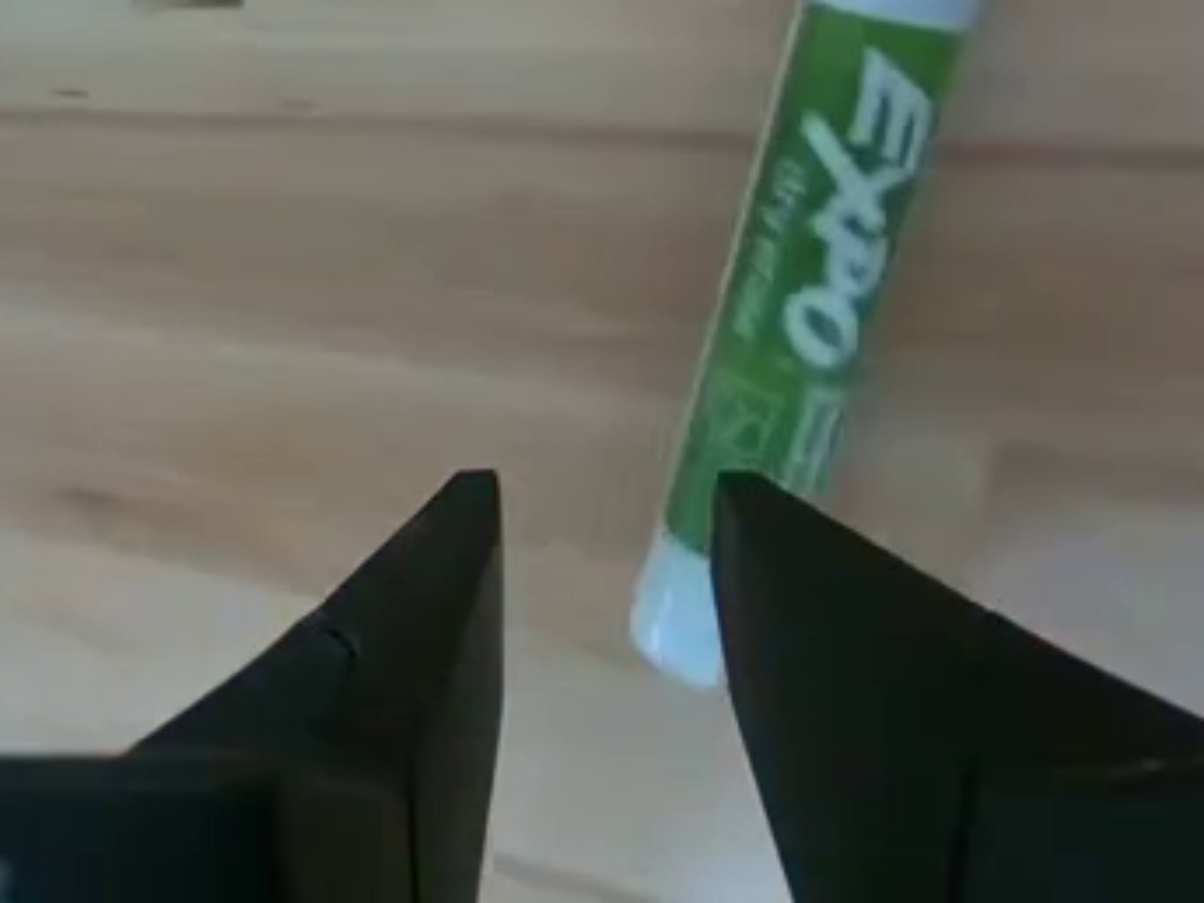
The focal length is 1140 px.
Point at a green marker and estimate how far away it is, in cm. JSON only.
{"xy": [817, 278], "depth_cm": 11.4}
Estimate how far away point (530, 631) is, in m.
0.161
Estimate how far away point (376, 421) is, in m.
0.160
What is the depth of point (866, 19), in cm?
10.9
